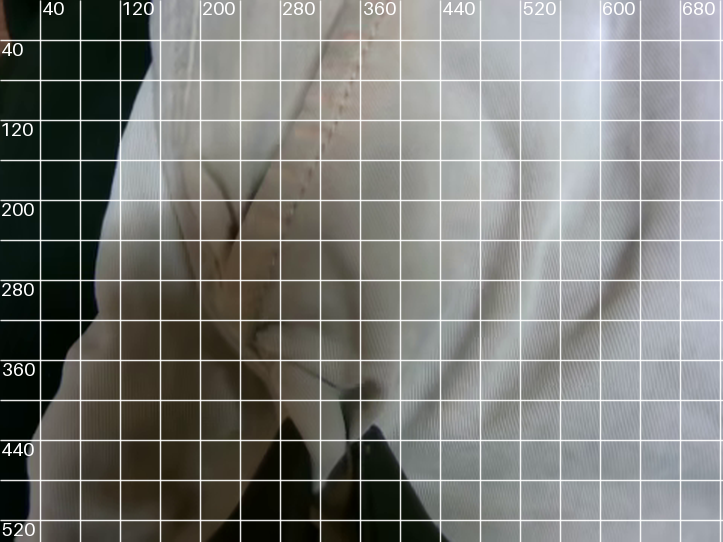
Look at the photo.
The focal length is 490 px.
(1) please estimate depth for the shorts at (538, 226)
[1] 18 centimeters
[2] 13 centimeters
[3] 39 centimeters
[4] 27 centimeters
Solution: 2
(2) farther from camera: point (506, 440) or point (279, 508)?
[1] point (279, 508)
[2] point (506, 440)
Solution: 2
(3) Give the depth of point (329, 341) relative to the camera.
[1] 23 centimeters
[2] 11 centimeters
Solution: 2
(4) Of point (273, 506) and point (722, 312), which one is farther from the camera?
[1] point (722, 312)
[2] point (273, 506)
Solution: 1
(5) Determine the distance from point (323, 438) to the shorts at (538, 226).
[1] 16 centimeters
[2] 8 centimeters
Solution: 2
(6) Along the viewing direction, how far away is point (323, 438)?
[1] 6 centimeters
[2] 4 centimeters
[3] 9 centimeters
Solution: 3
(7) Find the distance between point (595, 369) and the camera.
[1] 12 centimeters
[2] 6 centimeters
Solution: 1
